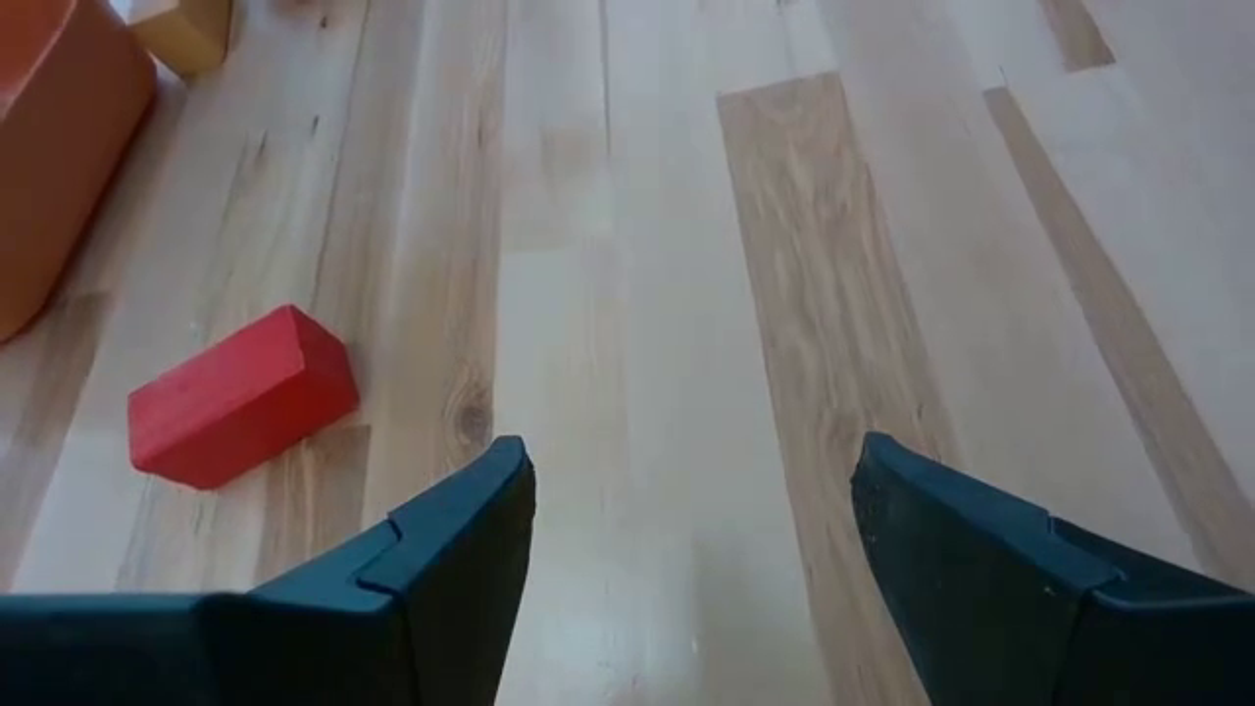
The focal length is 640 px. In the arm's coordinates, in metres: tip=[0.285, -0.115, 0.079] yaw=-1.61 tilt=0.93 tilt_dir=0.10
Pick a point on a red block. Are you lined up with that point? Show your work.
Red block: at (244, 393)
Spot straight below the gripper: (722, 573)
Error right in the picture ~ -0.141 m
Error up in the picture ~ 0.054 m
Picture right, in the arm's axes = (cos(yaw), sin(yaw)) = (cos(-1.61), sin(-1.61)) = (-0.039, -0.999)
Picture up, in the arm's axes = (-sin(yaw), cos(yaw)) = (0.999, -0.039)
Move = error right * picture right + error up * picture up = -0.141 * (-0.039, -0.999) + 0.054 * (0.999, -0.039) = (0.059, 0.139) m
Target = tip + move = (0.285, -0.115) + (0.059, 0.139) = (0.344, 0.024) m
Distance to move = sqrt(0.059**2 + 0.139**2) = 0.151 m
Lined up (within 0.02 m)? 0.151 >= 0.02, so no
